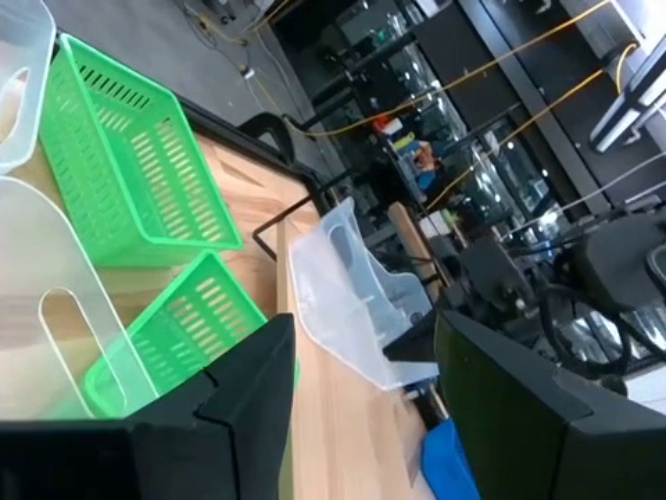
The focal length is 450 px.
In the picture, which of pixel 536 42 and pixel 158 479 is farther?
pixel 536 42

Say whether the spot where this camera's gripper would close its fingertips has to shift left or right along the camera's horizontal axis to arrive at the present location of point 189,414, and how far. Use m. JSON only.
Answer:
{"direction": "left", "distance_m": 0.027}

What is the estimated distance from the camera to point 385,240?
7.320 ft

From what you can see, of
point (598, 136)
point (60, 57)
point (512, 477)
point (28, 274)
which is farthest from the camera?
point (598, 136)

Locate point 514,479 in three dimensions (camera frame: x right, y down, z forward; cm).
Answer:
(2.9, 3.6, 7.1)

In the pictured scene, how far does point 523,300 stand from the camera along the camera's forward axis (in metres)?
0.346

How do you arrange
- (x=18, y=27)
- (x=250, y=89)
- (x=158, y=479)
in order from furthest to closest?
(x=250, y=89) → (x=18, y=27) → (x=158, y=479)

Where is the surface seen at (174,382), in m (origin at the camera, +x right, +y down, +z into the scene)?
(-0.105, 0.088, 0.294)

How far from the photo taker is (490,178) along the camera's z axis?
393.8 cm

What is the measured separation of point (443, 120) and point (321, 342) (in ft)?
13.260

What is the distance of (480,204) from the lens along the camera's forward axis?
3.956m

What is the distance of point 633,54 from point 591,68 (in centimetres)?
29.4

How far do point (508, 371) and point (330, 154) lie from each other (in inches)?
210.23

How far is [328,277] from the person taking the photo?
44.4 centimetres

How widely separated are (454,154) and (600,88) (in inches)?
49.20

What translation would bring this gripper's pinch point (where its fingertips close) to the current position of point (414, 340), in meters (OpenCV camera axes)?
(0.065, 0.061, 0.294)

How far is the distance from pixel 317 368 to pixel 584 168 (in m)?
4.008

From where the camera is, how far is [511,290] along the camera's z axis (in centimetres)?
34.3

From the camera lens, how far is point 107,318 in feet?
0.577

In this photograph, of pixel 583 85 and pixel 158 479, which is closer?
pixel 158 479

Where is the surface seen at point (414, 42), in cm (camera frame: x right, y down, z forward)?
(75.4, -193.2, 420.0)

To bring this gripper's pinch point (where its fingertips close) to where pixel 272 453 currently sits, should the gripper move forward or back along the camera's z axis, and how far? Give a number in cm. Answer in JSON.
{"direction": "back", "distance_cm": 2.9}

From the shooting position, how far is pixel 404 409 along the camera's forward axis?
2.293ft

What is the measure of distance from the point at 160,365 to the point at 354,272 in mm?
199

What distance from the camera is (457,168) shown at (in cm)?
411.2

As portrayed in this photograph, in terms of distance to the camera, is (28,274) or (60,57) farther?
(60,57)

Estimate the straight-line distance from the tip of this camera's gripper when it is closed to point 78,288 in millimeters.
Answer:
129
